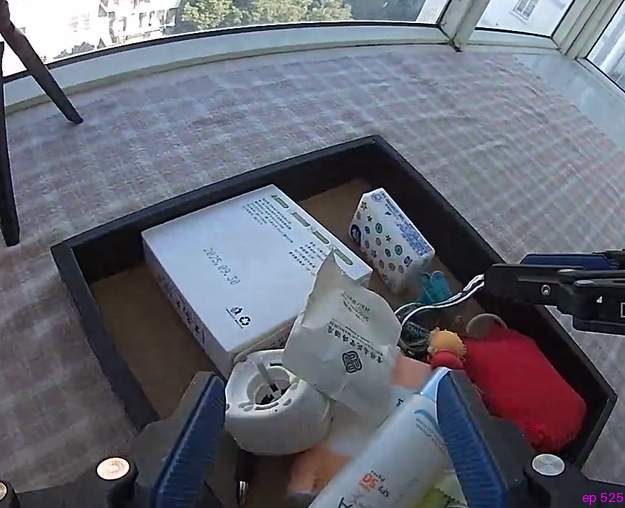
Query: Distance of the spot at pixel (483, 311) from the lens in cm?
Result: approx. 39.2 cm
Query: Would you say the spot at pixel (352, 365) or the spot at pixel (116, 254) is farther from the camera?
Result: the spot at pixel (116, 254)
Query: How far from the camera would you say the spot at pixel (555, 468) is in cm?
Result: approx. 6.9 cm
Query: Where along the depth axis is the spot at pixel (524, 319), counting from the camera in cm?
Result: approx. 36.1 cm
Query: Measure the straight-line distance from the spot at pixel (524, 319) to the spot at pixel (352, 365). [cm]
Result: approx. 20.9 cm
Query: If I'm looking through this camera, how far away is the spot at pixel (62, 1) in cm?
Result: approx. 36.0 cm
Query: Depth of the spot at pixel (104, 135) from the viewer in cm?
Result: approx. 39.8 cm
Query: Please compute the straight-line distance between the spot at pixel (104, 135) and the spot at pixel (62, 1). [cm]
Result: approx. 16.7 cm
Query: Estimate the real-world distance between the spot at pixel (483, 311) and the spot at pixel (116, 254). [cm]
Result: approx. 32.1 cm
